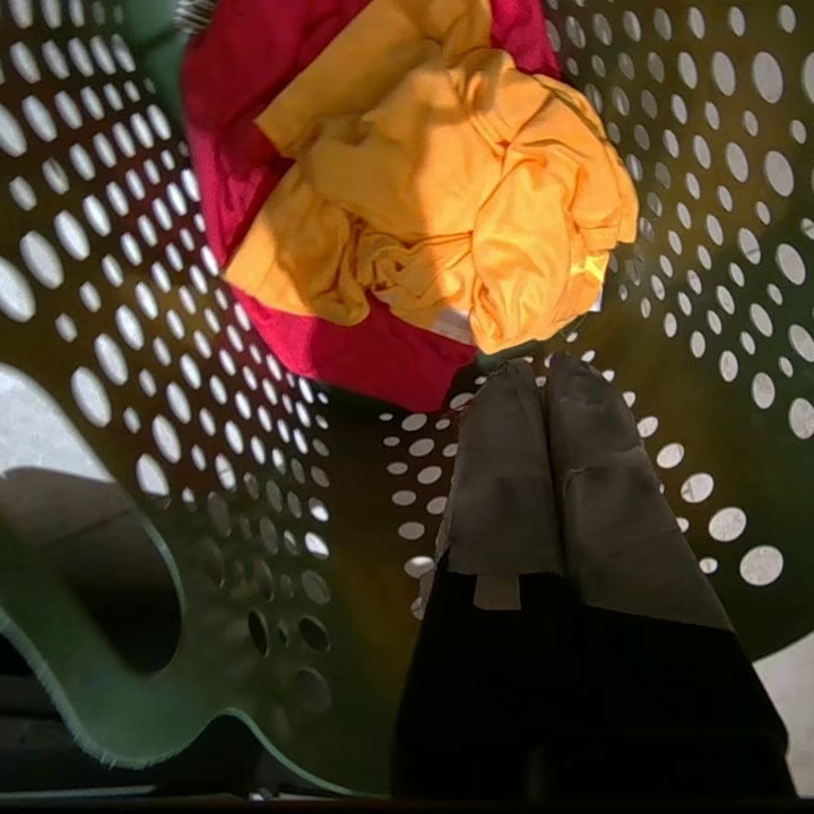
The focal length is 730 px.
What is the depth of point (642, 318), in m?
0.49
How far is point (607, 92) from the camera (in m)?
0.46
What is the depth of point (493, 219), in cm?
44.8
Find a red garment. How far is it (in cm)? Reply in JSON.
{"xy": [384, 360], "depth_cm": 48.5}
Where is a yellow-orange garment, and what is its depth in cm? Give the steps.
Location: (415, 201)
Endpoints: (264, 131), (635, 209)
Size in pixels = √((635 − 264)² + (209 − 131)²) = 379 px
Physical size ≈ 23.2 cm
Distance from the camera = focal length × physical size / size in pixels = 730 × 23.2 / 379 = 44.7 cm
